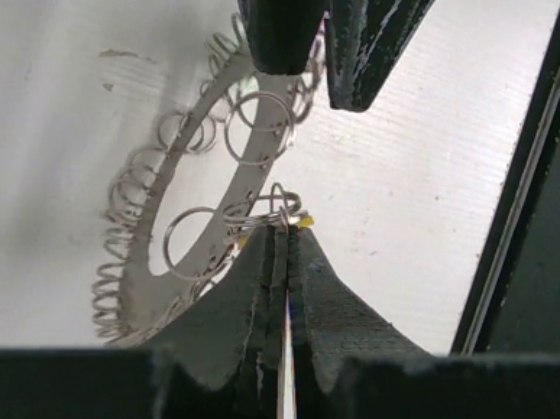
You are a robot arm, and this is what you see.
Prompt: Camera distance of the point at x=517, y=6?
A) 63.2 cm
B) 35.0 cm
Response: B

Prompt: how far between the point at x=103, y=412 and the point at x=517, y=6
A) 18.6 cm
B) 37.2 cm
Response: B

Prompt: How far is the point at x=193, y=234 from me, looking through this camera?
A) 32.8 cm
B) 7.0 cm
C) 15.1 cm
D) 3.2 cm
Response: A

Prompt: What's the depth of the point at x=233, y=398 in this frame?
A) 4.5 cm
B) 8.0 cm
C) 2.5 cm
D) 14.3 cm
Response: A

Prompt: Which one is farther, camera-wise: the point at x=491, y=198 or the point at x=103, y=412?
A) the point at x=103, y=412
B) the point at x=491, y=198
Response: B

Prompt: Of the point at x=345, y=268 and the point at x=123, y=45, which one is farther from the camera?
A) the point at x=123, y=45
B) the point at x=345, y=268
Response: B

